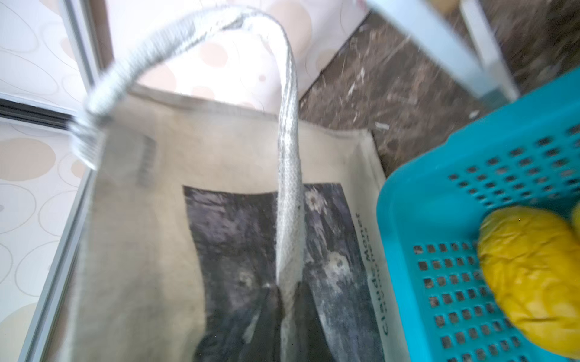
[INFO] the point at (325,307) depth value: 16.3 centimetres
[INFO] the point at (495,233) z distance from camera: 14.7 centimetres
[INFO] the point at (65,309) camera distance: 41.8 centimetres
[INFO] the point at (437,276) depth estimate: 14.6 centimetres
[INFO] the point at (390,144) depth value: 28.0 centimetres
